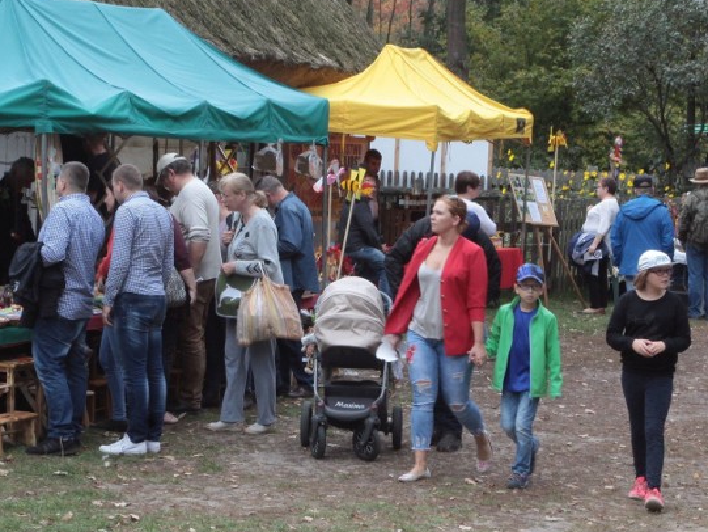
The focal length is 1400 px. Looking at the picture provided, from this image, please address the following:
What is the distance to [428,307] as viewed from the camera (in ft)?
27.6

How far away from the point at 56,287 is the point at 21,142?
6.25 m

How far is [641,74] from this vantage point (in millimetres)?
23667

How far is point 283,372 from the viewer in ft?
37.7

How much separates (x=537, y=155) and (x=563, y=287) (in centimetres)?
1534

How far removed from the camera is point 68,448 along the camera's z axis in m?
8.93

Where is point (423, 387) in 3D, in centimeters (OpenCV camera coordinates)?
(42, 73, 846)

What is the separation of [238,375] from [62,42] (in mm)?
2767

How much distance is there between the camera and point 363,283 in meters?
9.34

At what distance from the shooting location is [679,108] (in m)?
26.7

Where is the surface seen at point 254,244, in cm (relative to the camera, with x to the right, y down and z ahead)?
(-69, -15, 975)

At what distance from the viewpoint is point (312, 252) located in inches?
438

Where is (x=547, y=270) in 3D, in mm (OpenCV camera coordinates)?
(2684, 64, 19307)

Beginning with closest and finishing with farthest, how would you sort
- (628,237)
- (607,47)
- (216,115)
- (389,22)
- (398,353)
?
(398,353) < (216,115) < (628,237) < (607,47) < (389,22)

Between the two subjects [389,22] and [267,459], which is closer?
[267,459]

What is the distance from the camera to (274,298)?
9546 mm

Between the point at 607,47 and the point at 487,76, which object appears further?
the point at 487,76

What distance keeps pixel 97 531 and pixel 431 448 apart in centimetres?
299

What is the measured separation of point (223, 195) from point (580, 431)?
3205mm

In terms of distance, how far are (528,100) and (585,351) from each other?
1851 centimetres

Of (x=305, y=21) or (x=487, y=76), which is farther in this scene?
(x=487, y=76)

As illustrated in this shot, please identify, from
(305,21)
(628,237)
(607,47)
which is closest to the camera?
(628,237)

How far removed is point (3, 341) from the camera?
912 cm
